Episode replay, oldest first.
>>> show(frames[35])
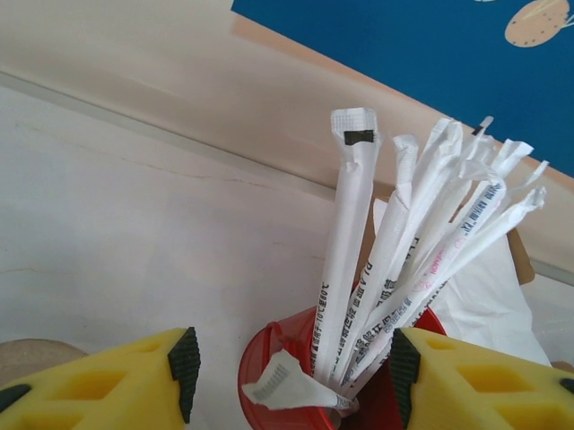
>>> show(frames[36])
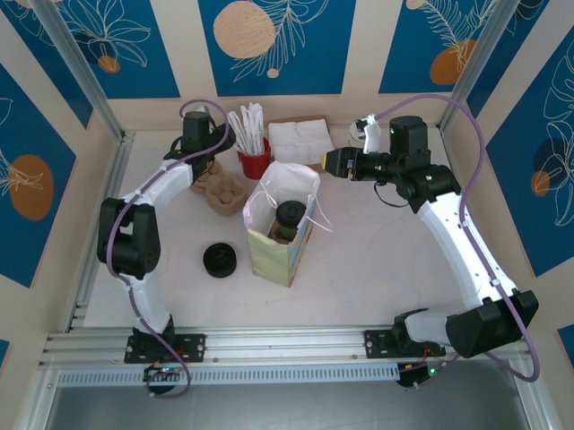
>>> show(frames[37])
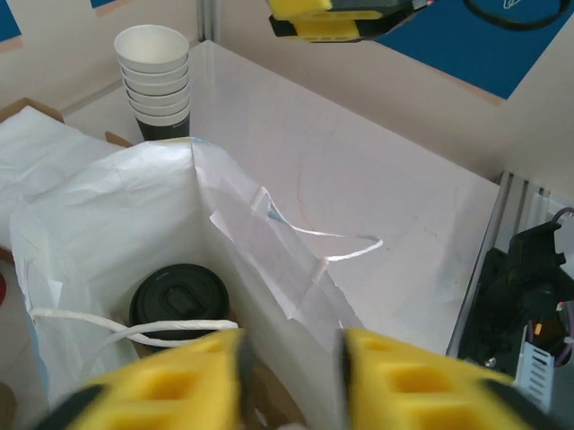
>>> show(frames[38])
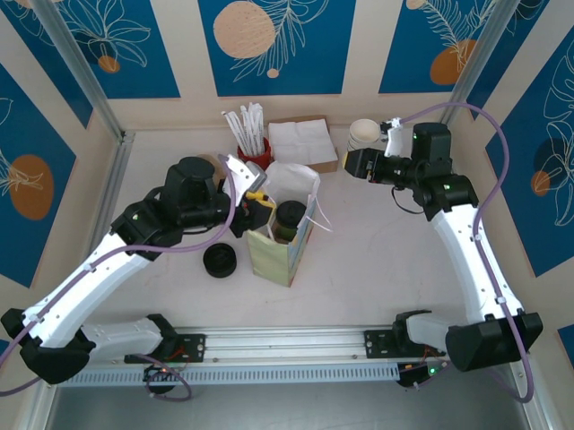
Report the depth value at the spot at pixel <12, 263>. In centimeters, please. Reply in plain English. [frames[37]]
The spot at pixel <12, 263> is at a depth of 42.5 centimeters.
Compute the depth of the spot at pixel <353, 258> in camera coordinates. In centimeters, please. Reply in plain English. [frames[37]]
From where the picture was taken, the spot at pixel <353, 258> is about 51.9 centimeters away.
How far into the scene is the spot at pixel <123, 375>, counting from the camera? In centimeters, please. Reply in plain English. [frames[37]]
Relative to the camera, the spot at pixel <123, 375> sits at a depth of 6.7 centimeters.
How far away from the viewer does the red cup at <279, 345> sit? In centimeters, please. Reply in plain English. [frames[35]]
The estimated depth of the red cup at <279, 345> from the camera is 19.0 centimeters.
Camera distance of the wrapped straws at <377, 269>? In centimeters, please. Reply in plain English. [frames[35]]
The camera sees the wrapped straws at <377, 269> at a depth of 16.6 centimeters.
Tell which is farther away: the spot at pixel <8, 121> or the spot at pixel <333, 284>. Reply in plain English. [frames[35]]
In terms of distance to the camera, between the spot at pixel <8, 121> and the spot at pixel <333, 284> the larger belongs to the spot at pixel <8, 121>.
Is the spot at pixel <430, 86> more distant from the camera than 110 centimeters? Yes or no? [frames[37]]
No
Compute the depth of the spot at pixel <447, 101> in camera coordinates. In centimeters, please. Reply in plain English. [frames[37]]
The distance between the lens and the spot at pixel <447, 101> is 66.7 centimeters.
